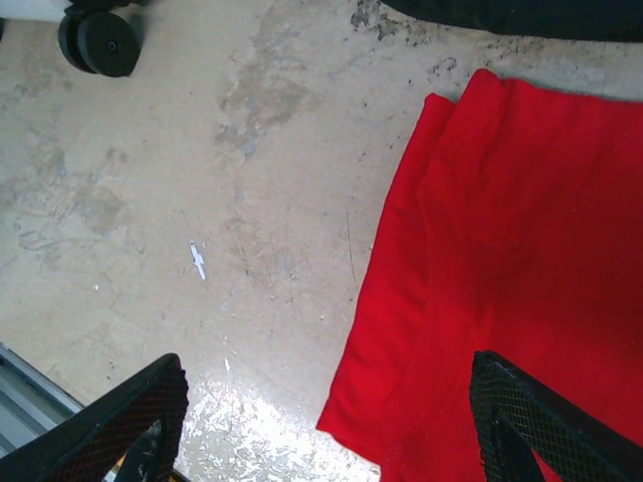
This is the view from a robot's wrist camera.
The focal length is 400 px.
- I'm trying to figure out how much farther back the spot at (198, 82) is than the spot at (280, 244). Any idea? No need to be exact.
- around 7 cm
- What is the distance between the camera and the spot at (550, 84)? No need to be exact.
- around 26 cm
- From the camera, how far is the spot at (571, 339)? No need to be exact.
- around 21 cm
